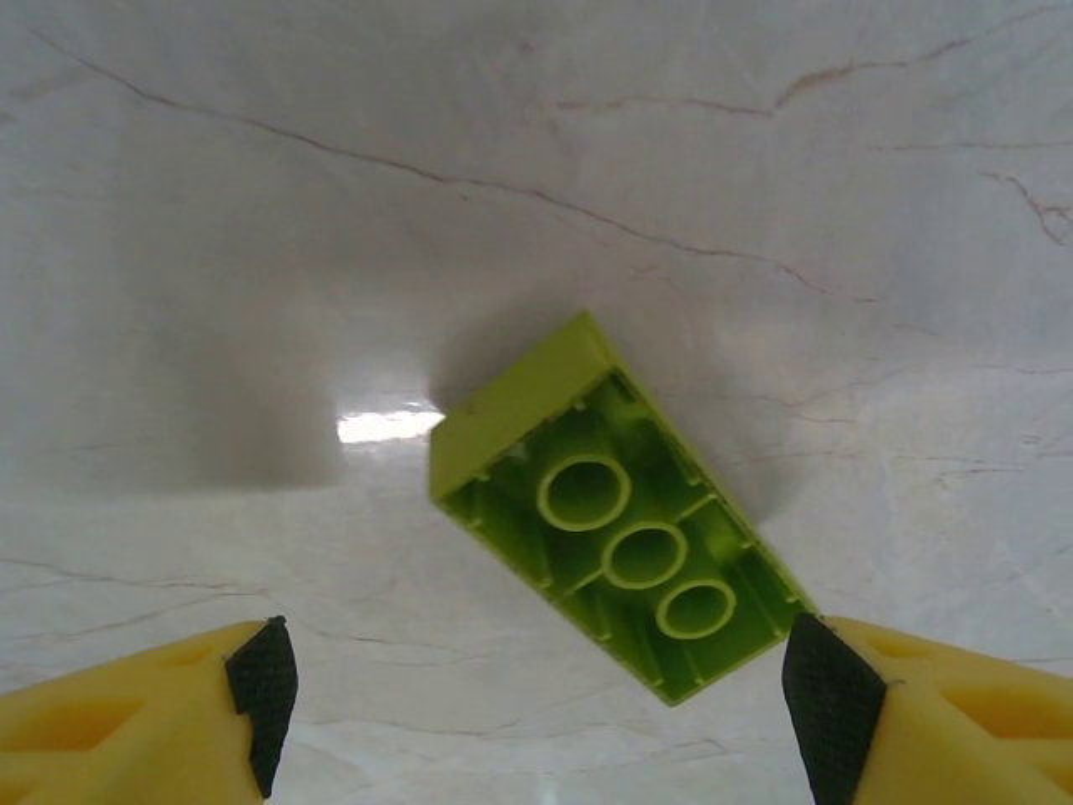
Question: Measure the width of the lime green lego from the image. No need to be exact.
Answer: 30 mm.

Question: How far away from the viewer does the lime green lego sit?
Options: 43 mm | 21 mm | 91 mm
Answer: 91 mm

